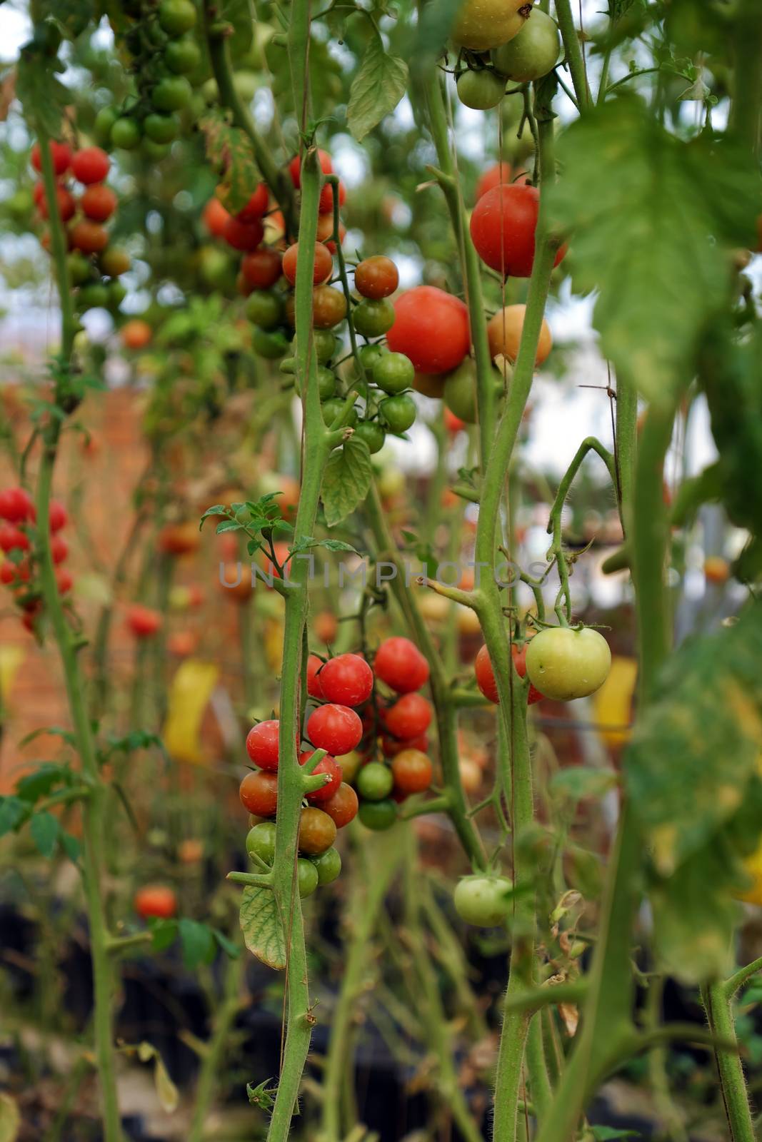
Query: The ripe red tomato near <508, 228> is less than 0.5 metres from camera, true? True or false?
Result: false
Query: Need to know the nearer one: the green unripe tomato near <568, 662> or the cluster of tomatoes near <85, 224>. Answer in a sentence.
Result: In the comparison between the green unripe tomato near <568, 662> and the cluster of tomatoes near <85, 224>, the closer to the camera is the green unripe tomato.
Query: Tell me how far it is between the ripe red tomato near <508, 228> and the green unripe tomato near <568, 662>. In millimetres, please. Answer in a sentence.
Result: The real-world distance between the ripe red tomato near <508, 228> and the green unripe tomato near <568, 662> is approximately 299 millimetres.
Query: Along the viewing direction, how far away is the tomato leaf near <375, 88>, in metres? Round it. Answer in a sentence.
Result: The range from the camera to the tomato leaf near <375, 88> is 0.99 metres.
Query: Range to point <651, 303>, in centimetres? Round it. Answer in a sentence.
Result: The distance from the camera to point <651, 303> is 68 centimetres.
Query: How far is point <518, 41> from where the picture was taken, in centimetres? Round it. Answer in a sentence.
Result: Point <518, 41> lies at roughly 94 centimetres from the camera.
